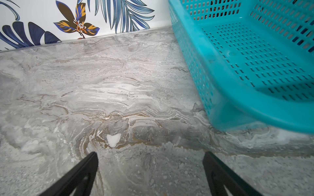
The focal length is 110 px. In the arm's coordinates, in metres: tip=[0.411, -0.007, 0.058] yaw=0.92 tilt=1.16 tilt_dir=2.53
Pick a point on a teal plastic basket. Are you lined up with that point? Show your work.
Teal plastic basket: pixel (255, 105)
Where the gripper would land, going straight down: (156, 168)
Error right in the picture ≈ 0.055 m
Error up in the picture ≈ 0.008 m
Picture right, in the arm's axes = (cos(yaw), sin(yaw)) = (cos(0.92), sin(0.92)) = (0.606, 0.796)
Picture up, in the arm's axes = (-sin(yaw), cos(yaw)) = (-0.796, 0.606)
Move = error right × picture right + error up × picture up = 0.055 × (0.606, 0.796) + 0.008 × (-0.796, 0.606) = (0.027, 0.049) m
New position = tip + move = (0.411, -0.007) + (0.027, 0.049) = (0.438, 0.042) m
Length of the move = √(0.027² + 0.049²) = 0.056 m
Lined up (within 0.02 m)? 0.056 ≥ 0.02, so no
